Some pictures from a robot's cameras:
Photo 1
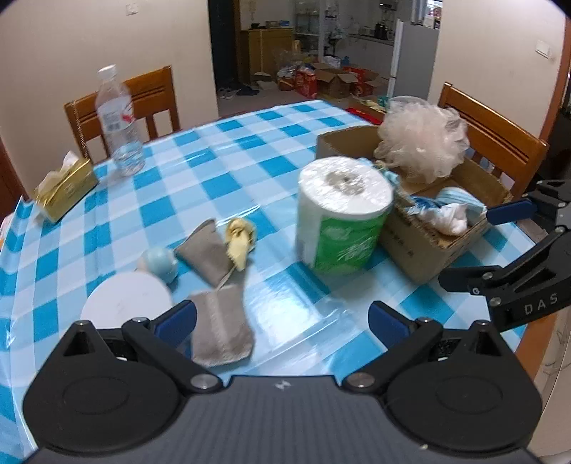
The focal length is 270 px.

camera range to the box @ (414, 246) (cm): 27.5
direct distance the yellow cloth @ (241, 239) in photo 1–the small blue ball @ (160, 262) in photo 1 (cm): 9.7
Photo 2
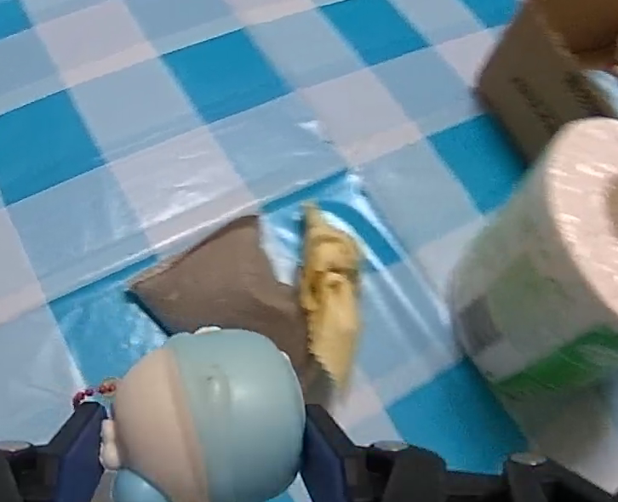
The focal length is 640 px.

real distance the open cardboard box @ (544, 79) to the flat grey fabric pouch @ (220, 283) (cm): 21.1
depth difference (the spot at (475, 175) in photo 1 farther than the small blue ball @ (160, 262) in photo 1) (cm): 10.8
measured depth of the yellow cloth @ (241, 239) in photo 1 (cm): 30.8
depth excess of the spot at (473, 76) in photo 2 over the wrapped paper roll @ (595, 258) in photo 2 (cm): 17.3
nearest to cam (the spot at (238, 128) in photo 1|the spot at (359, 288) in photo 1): spot at (359, 288) in photo 1
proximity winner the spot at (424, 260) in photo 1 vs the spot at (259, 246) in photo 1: spot at (424, 260) in photo 1
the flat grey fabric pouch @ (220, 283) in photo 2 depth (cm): 26.9
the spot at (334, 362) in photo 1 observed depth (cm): 24.0
